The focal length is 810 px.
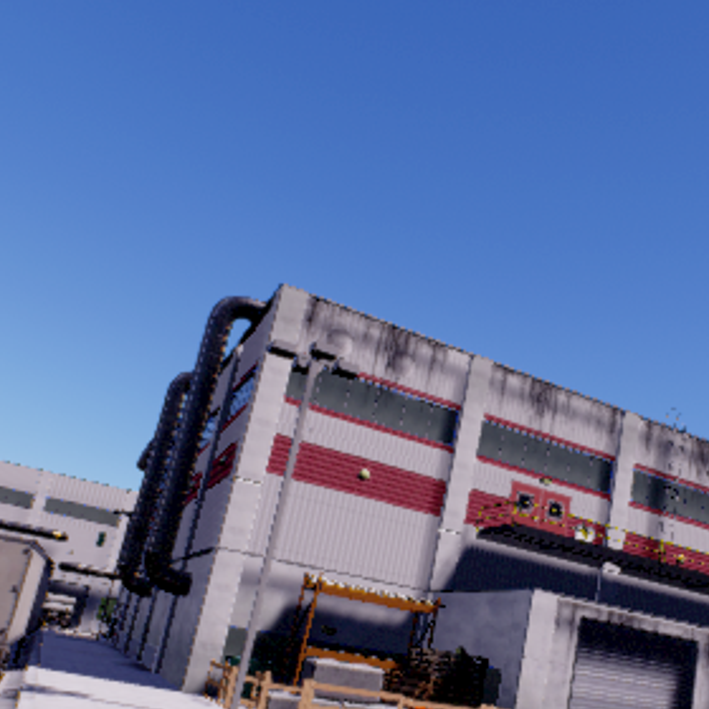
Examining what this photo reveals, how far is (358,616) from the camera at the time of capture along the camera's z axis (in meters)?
29.8

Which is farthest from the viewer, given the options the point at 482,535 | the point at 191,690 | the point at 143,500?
the point at 143,500

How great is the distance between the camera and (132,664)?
3891cm

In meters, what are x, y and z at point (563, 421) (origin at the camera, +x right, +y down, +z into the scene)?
(9.30, 3.12, 34.92)

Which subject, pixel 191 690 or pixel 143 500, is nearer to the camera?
pixel 191 690

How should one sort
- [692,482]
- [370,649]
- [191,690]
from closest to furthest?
[191,690] → [370,649] → [692,482]

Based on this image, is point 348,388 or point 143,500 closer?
point 348,388

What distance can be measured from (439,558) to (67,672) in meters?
13.4

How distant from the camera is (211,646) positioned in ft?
91.4

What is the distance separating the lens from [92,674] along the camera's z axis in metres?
29.4

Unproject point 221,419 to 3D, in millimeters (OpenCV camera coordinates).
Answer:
(-5550, 3299, 38347)

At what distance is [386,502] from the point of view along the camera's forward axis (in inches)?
1235

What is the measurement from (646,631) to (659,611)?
10715 millimetres

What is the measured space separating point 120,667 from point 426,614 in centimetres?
1400

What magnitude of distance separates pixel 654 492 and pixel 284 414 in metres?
17.5

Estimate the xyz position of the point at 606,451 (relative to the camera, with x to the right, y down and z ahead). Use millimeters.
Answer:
(11460, 4541, 35237)

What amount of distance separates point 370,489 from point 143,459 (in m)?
37.0

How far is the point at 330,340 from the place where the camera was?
32.5m

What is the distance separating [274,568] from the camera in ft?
96.5

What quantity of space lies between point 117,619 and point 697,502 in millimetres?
44355

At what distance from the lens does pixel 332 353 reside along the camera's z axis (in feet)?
73.5

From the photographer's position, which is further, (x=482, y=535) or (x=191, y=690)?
(x=482, y=535)

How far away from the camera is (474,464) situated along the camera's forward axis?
33.0 metres
